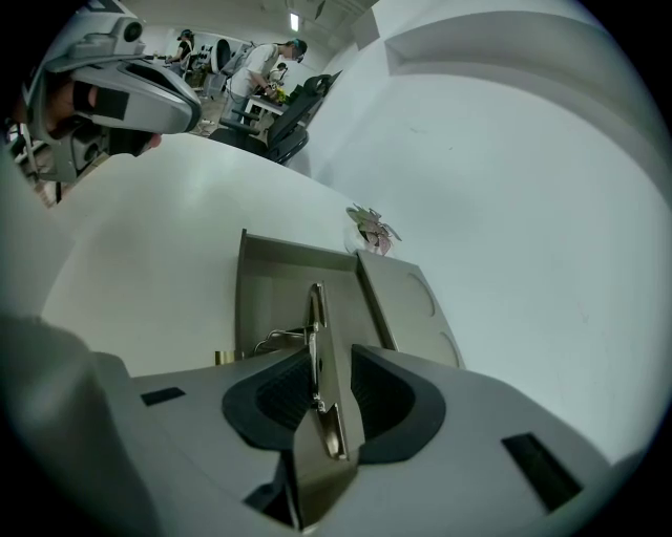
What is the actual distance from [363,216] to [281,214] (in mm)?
128

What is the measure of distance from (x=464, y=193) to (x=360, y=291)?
0.303 metres

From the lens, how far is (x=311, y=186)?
0.356 meters

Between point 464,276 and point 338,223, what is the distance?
10.53 inches

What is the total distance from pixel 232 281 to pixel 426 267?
1.142 ft

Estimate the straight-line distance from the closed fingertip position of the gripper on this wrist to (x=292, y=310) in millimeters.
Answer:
60

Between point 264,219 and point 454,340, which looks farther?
point 454,340

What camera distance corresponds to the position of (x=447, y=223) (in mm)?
288

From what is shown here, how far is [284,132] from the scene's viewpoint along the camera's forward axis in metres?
0.820

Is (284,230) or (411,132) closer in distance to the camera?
(284,230)

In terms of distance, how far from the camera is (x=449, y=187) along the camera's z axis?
0.288 m

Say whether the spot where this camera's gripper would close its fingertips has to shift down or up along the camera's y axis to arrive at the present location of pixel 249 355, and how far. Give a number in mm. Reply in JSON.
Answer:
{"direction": "down", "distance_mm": 29}

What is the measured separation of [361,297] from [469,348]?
0.226 m

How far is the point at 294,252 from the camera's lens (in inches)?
6.70

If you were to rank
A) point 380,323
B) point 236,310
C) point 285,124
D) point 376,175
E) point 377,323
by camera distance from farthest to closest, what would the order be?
point 285,124
point 376,175
point 377,323
point 380,323
point 236,310

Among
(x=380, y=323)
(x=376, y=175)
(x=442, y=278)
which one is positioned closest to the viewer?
(x=380, y=323)

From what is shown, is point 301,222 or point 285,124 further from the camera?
point 285,124

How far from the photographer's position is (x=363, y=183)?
55.4 cm

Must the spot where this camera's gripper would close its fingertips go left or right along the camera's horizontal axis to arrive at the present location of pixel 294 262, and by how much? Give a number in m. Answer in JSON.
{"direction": "left", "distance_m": 0.041}

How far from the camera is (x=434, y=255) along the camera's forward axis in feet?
1.005

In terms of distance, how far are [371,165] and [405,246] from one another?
1.245 feet

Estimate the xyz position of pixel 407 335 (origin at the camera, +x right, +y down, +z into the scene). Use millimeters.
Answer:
(85, 81, 168)

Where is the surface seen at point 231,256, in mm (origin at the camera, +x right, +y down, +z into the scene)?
(-111, -10, 150)

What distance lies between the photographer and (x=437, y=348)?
190mm

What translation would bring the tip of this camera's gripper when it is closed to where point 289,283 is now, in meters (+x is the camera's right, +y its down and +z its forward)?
(-0.044, -0.034, 0.062)

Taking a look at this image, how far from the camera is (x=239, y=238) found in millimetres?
168

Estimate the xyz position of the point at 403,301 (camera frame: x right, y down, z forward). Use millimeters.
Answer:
(93, 48, 203)
